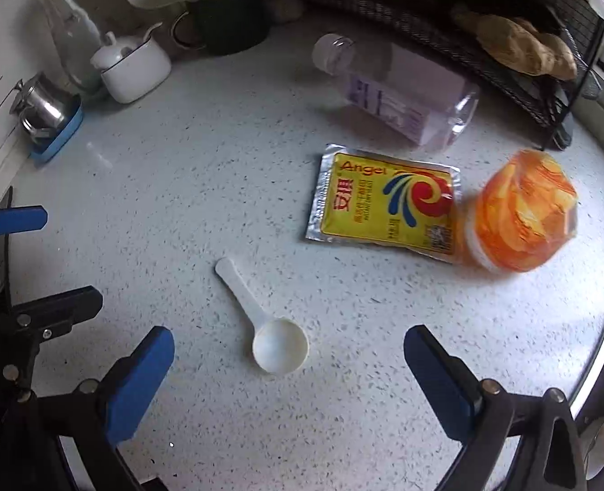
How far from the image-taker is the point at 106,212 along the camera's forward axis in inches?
7.85

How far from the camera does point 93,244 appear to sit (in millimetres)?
190

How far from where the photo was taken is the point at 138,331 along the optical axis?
156 mm

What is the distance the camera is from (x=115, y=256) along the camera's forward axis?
180 mm

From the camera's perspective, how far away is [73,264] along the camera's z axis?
0.19 m

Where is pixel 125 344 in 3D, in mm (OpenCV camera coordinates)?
(-124, 70, 152)

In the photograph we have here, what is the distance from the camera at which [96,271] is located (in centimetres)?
17.9

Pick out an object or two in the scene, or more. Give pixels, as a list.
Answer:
- white lidded jar [133,64]
- yellow yeast packet [382,203]
- black wire rack [490,32]
- orange plastic cup [521,212]
- steel pot [41,109]
- white plastic scoop [263,317]

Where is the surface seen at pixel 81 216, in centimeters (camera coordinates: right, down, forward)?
(-21.9, -3.0, 20.5)

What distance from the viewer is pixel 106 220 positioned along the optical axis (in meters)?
0.20

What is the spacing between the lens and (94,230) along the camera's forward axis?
195 millimetres
